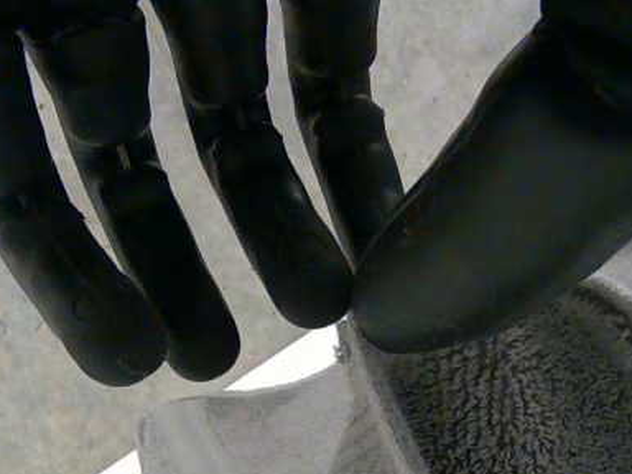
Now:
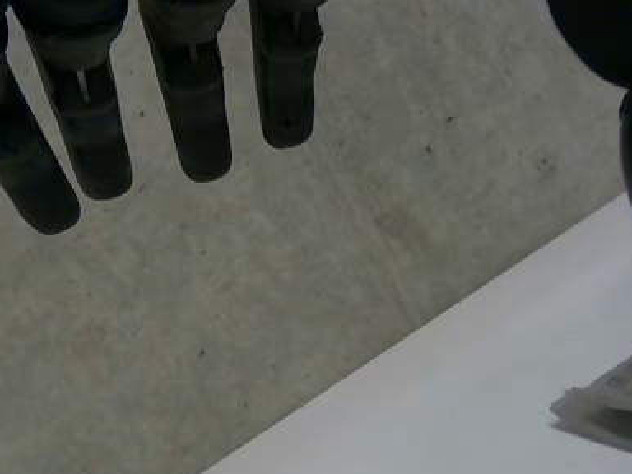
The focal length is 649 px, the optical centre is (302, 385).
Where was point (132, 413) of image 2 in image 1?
[36, 408]
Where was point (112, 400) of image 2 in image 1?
[15, 395]
